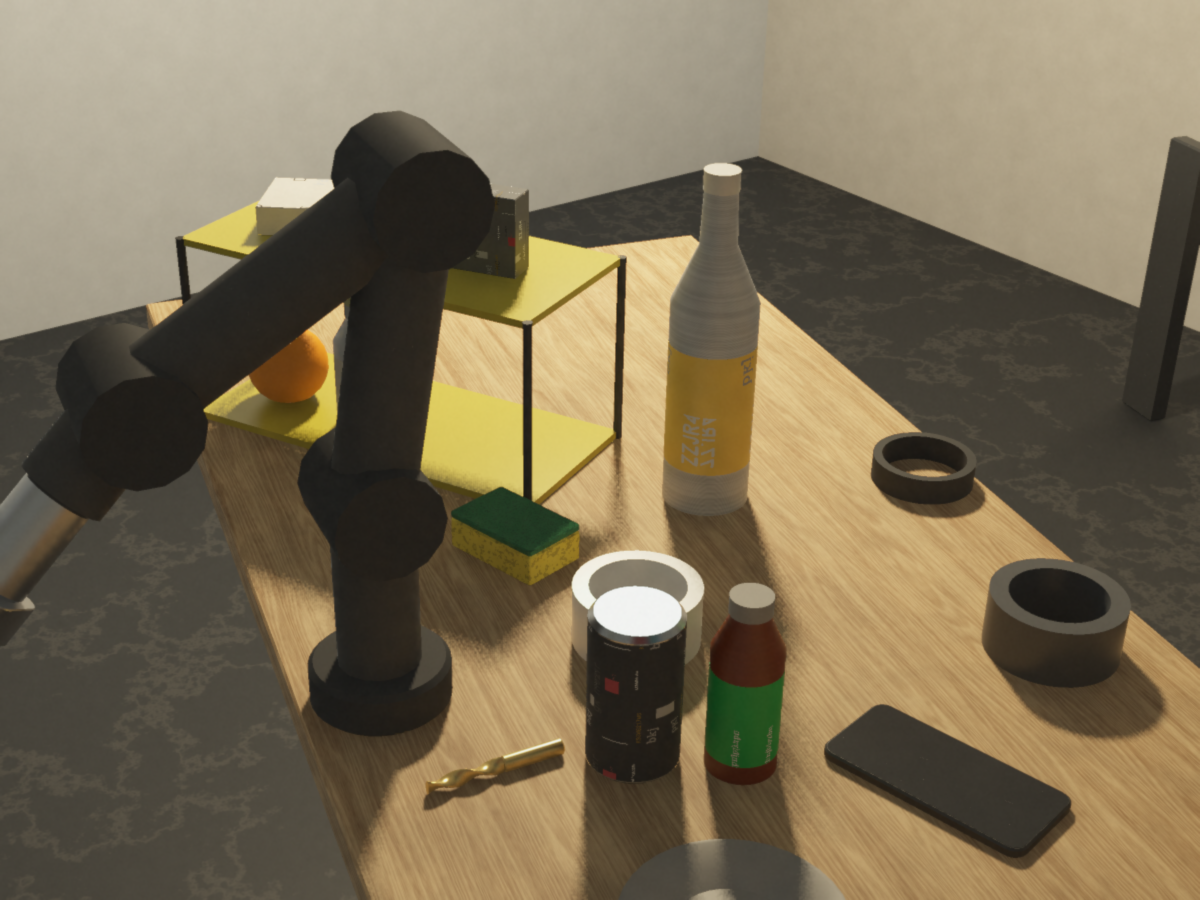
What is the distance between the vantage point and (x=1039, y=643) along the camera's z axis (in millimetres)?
1239

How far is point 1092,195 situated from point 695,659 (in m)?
2.94

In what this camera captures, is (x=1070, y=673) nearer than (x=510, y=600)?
Yes

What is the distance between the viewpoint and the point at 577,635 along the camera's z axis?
1.27 m

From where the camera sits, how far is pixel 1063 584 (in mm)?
1312

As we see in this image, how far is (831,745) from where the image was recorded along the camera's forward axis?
1.17 meters

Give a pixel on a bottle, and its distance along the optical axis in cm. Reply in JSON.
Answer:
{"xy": [745, 689], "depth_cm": 110.8}

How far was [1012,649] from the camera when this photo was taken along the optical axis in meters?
1.26

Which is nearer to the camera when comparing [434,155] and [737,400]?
[434,155]

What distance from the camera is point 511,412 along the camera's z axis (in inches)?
63.47

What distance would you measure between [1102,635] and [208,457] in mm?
798

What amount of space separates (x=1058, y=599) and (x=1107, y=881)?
0.974 feet

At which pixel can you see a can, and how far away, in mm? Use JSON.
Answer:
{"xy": [634, 684], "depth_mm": 1100}

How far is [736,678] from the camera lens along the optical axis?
3.627 feet

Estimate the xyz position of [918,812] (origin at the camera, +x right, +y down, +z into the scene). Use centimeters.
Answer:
(21.3, 24.2, 112.5)

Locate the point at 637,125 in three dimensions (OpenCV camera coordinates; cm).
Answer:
(10.0, -86.4, 448.2)

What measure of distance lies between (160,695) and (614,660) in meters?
1.60

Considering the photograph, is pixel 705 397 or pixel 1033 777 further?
pixel 705 397

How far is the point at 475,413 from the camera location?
5.279 ft
